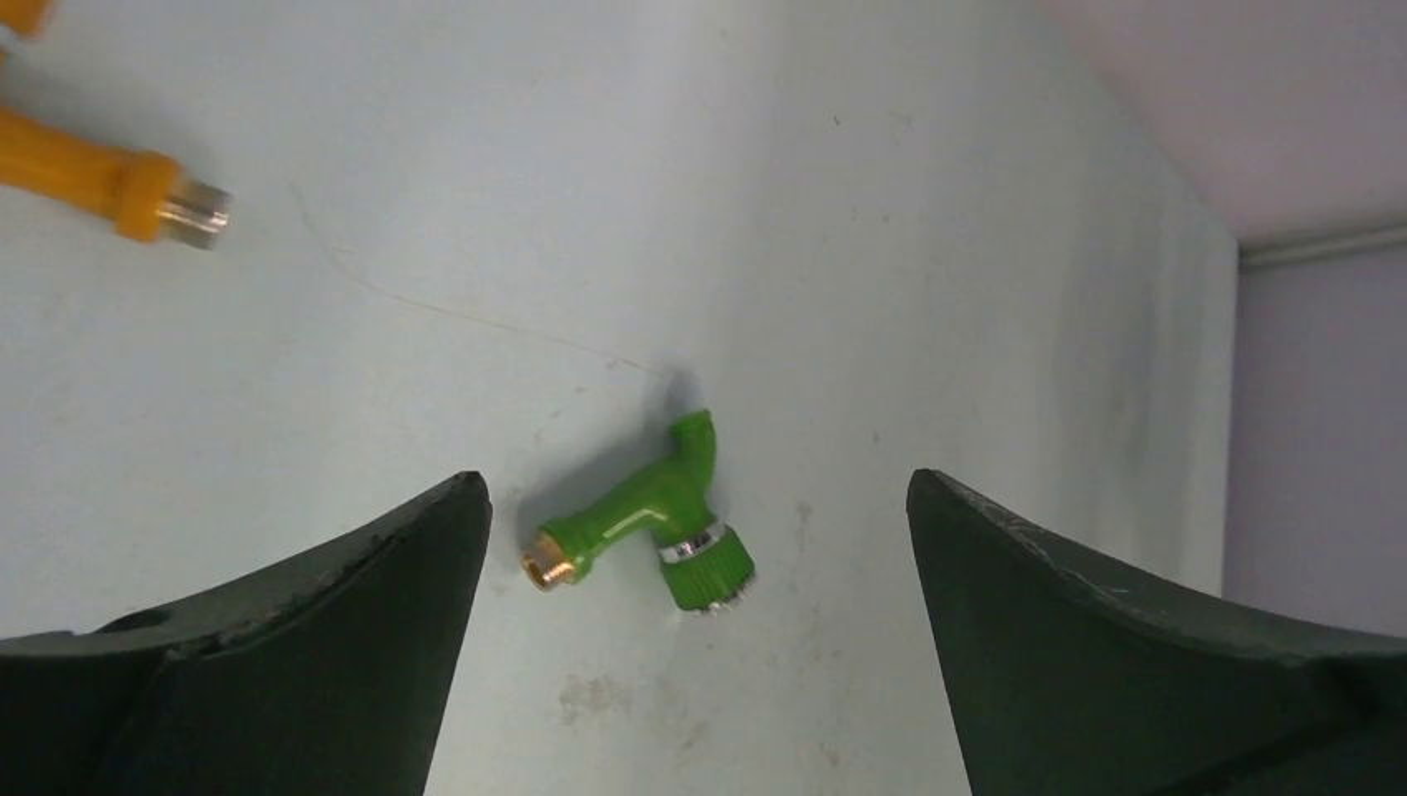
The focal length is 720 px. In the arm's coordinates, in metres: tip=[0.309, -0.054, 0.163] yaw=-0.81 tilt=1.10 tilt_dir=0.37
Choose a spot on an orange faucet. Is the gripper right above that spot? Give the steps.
Orange faucet: pixel (100, 174)
Spot straight below the gripper: (458, 474)
Offset right in the image ≈ -0.110 m
Offset up in the image ≈ 0.086 m
Image right, in the arm's axes = (cos(yaw), sin(yaw)) = (cos(-0.81), sin(-0.81)) = (0.689, -0.724)
Image up, in the arm's axes = (-sin(yaw), cos(yaw)) = (0.724, 0.689)
Move = offset right · image right + offset up · image up = -0.110 · (0.689, -0.724) + 0.086 · (0.724, 0.689) = (-0.014, 0.139) m
Target = tip + move = (0.309, -0.054) + (-0.014, 0.139) = (0.295, 0.085) m
Length of the move = √((-0.014)² + 0.139²) = 0.140 m
Lined up (within 0.02 m)? 0.140 ≥ 0.02, so no
